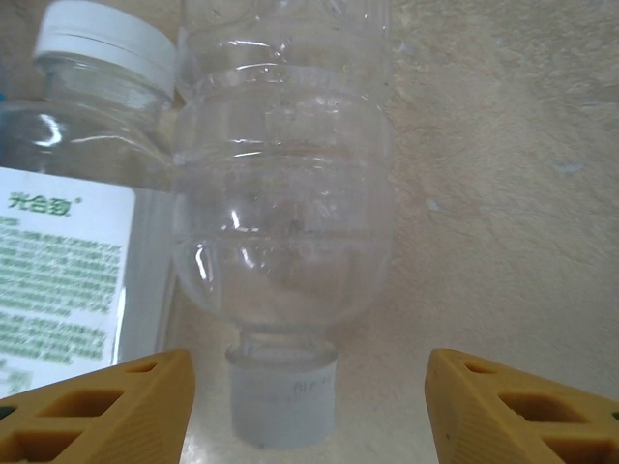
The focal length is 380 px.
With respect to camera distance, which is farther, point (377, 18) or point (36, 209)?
point (377, 18)

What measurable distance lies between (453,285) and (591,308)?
0.052 m

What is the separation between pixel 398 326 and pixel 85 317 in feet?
0.340

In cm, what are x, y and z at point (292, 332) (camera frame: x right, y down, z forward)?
(-0.4, 2.7, 10.2)

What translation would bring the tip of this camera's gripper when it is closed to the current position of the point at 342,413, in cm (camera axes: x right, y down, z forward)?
(1.3, 3.5, 4.8)

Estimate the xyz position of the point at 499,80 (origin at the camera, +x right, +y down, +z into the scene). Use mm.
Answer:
(74, -57, 145)

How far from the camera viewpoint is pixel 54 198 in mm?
104

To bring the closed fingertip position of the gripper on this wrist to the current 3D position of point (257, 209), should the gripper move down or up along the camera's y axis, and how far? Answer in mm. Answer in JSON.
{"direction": "up", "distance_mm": 39}

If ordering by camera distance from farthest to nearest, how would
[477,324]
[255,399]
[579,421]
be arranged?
[477,324] → [255,399] → [579,421]

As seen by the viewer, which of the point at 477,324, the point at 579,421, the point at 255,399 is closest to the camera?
the point at 579,421

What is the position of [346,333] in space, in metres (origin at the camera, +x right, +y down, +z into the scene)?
(0.015, 0.039, 0.143)

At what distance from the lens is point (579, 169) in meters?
0.143

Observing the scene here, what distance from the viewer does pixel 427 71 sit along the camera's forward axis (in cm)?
14.6

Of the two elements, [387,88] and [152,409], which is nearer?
[152,409]

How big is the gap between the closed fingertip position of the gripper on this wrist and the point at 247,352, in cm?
1.8

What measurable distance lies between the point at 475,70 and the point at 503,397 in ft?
0.403

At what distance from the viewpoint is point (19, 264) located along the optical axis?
10.5 cm

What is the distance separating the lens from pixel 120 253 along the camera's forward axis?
0.341 ft

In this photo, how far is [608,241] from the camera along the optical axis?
141 mm

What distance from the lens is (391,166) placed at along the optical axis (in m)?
0.141

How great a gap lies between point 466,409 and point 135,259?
0.089 m

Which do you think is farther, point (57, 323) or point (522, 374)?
point (57, 323)

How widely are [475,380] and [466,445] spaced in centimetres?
1.2

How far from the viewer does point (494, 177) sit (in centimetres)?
14.3

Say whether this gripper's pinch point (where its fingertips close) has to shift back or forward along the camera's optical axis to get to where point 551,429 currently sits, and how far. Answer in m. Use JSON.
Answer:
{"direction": "back", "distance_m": 0.035}

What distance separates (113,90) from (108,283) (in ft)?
0.184

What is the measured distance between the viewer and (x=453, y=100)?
145 millimetres
